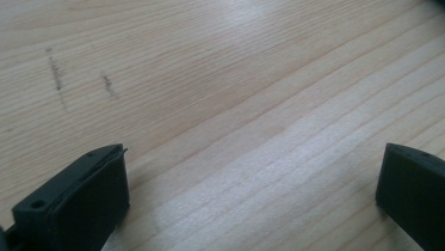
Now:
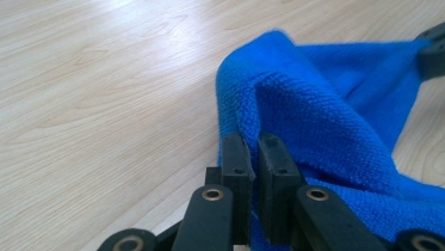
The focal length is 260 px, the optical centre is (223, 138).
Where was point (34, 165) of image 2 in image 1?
[170, 9]
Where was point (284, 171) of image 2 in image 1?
on the gripper
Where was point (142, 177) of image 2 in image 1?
[310, 38]
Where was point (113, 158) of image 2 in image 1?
[269, 13]
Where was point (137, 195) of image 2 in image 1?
[307, 56]
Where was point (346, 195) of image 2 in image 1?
out of view
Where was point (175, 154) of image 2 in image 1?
[352, 19]
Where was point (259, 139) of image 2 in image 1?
moved
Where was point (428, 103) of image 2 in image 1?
out of view
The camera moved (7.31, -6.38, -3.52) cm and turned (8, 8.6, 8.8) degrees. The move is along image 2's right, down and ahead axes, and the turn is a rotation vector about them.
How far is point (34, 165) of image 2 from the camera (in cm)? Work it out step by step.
Match in image 1: (170, 9)
Lens distortion: small
With the camera's turn undone = (170, 9) rotated by (-8, -8.6, -8.8) degrees = (115, 59)
Disparity in y = 59 - 165 = -106 px
Pixels from centre = 59 - 138 = -79 px
Depth = (focal length * move down - pixels from centre * move ahead) / disparity = (260 * (-6.38) - (-79) * (-3.52)) / (-106) = (-1658.8 - 278.08) / (-106) = -1936.88 / (-106) = 18.3 cm
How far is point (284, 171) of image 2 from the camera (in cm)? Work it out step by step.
Match in image 1: it moves with the camera, so can't triangulate
Estimated depth ~ 7.9 cm
